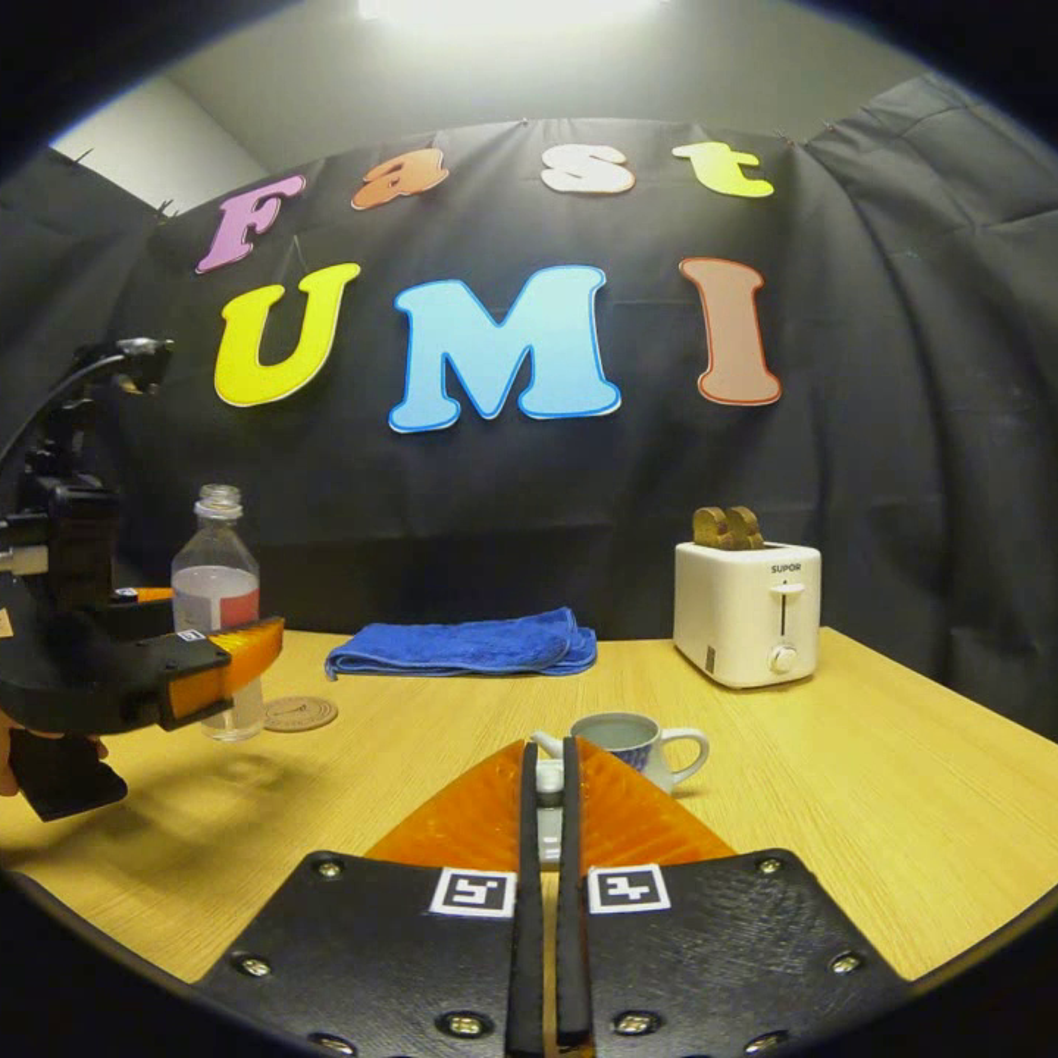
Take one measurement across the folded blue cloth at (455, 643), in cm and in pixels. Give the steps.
Real size ≈ 34.8 cm
Edges: (342, 644), (597, 642)
Size in the image = √((597 − 342)² + (644 − 642)²) = 255 px
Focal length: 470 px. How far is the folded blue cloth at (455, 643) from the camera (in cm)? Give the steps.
Distance = focal length × real size ÷ size in the image = 470 × 34.8 ÷ 255 = 64.1 cm
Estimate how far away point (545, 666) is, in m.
0.570
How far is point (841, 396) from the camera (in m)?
0.656
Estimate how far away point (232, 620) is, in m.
0.239
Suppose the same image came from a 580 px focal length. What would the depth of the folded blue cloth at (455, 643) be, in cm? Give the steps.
Distance = focal length × real size ÷ size in the image = 580 × 34.8 ÷ 255 = 79.2 cm
